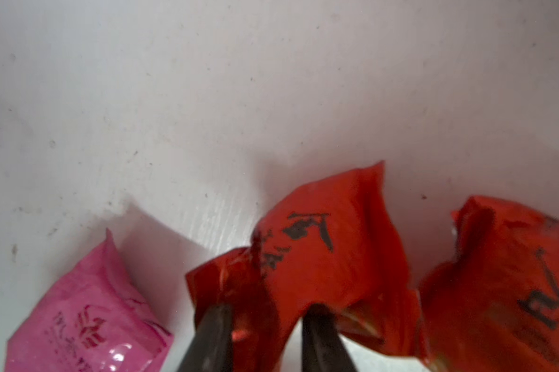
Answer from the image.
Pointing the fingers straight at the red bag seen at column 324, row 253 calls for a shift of 13 mm right and 25 mm up.
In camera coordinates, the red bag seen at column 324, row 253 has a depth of 86 mm.
